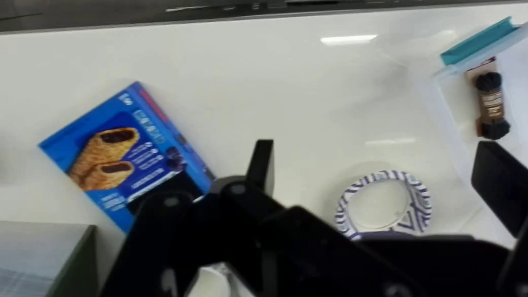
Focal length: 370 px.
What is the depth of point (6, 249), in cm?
49.1
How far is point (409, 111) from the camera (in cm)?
54.9
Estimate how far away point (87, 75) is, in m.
0.48
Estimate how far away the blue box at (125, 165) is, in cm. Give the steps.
Actual size ≈ 14.5 cm
Edges: (88, 196), (174, 126)
Size in pixels = √((174 − 88)² + (196 − 126)²) = 111 px
Distance from the camera = focal length × actual size ÷ size in pixels = 370 × 14.5 ÷ 111 = 48.3 cm
